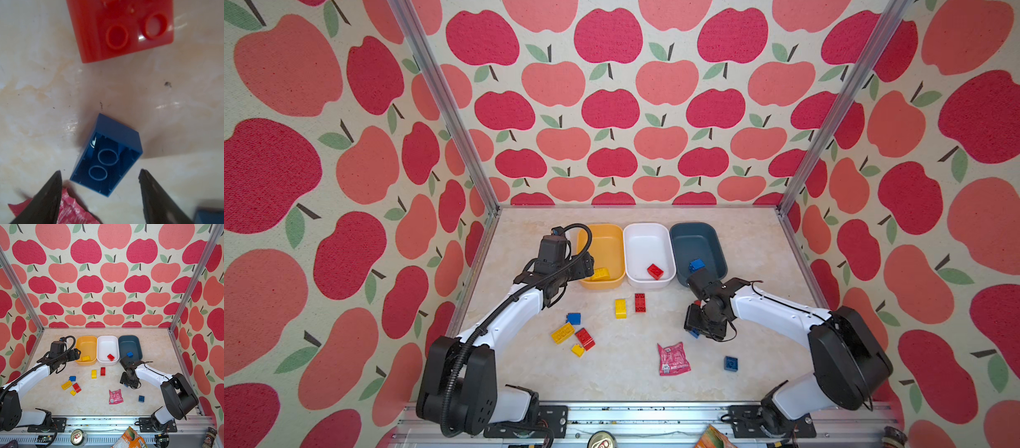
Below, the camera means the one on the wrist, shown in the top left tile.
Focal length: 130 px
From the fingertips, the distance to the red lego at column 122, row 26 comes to 91 millimetres.
